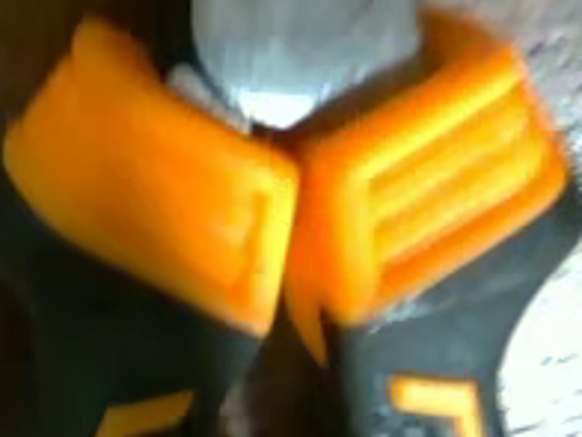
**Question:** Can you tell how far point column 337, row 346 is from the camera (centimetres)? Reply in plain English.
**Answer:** The z-distance from the camera to point column 337, row 346 is 7.2 cm.

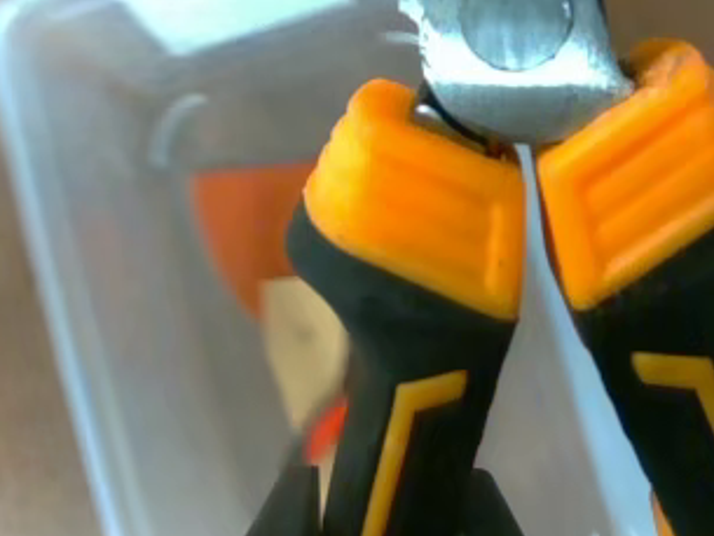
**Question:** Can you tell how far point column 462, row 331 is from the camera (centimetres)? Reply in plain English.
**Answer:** The z-distance from the camera to point column 462, row 331 is 7.3 cm.

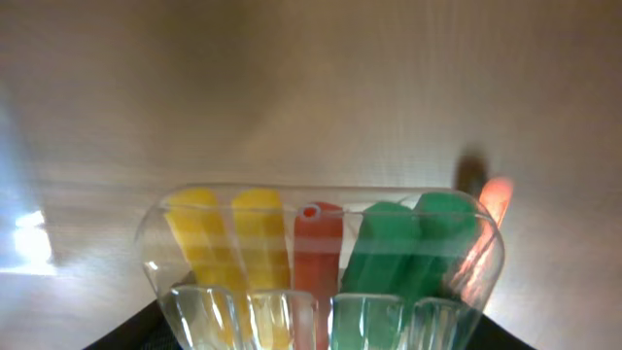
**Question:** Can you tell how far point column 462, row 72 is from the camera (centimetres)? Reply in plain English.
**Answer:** The z-distance from the camera to point column 462, row 72 is 18.8 cm.

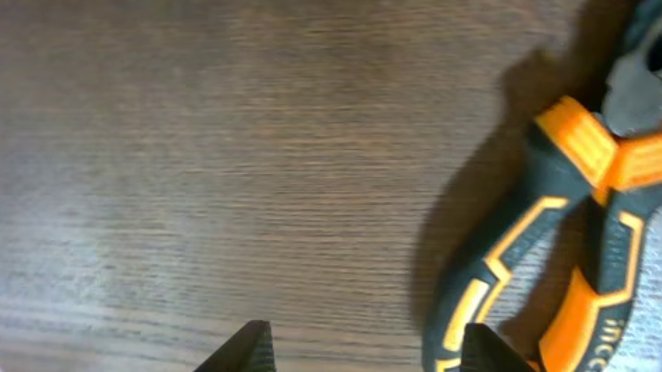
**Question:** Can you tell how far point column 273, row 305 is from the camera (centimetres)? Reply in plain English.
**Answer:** The z-distance from the camera to point column 273, row 305 is 17.9 cm.

